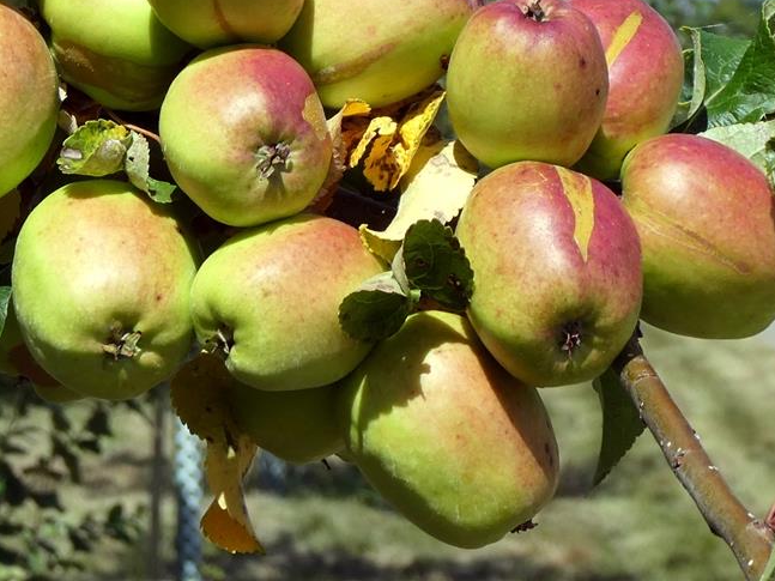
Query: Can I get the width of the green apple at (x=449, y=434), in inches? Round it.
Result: Looks like 3 in.
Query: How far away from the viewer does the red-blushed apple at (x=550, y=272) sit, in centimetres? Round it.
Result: It's 63 cm away.
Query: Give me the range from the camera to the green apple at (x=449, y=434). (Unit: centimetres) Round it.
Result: 66 cm from the camera.
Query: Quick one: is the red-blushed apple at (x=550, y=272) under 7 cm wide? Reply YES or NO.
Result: YES
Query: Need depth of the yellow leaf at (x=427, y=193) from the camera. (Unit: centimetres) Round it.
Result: Close to 69 cm.
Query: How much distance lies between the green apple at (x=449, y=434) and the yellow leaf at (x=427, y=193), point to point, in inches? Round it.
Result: I'd say 3 in.
